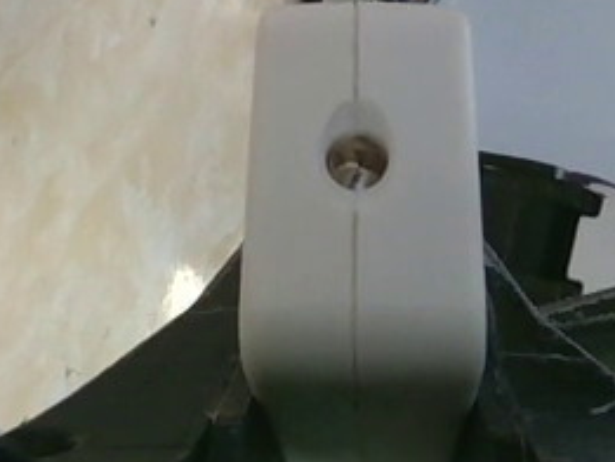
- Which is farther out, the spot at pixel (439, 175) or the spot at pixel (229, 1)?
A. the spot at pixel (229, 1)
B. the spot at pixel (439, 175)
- A
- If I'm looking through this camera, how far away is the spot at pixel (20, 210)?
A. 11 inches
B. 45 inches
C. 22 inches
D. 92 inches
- A
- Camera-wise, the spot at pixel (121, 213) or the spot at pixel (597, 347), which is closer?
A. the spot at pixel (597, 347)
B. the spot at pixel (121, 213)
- A
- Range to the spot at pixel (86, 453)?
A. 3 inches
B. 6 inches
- A
